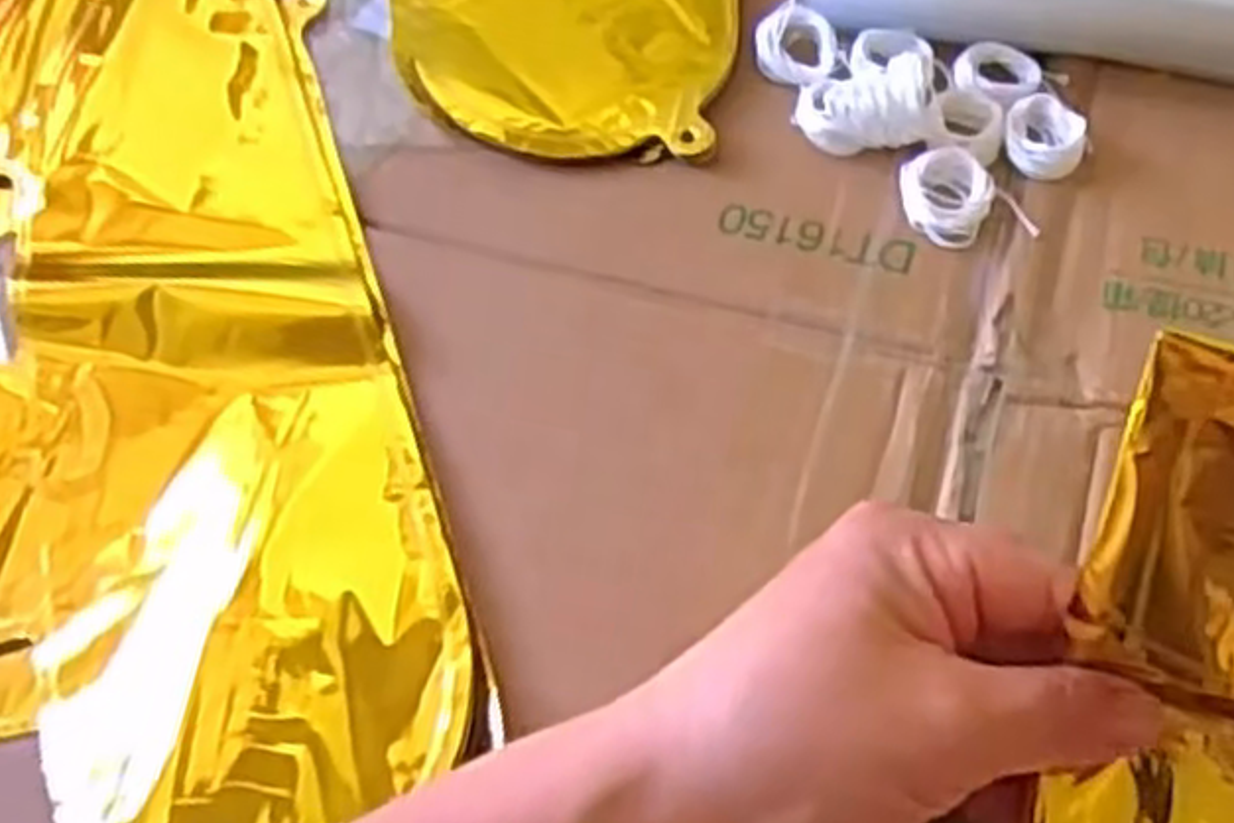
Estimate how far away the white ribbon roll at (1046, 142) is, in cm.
45.5
